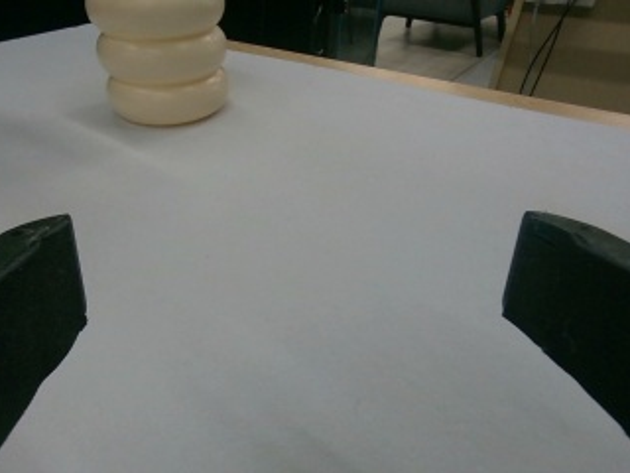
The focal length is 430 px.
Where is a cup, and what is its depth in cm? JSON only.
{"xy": [164, 60], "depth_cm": 30.9}
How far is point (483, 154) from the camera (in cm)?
30.0
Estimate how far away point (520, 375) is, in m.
0.160
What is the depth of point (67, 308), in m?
0.082
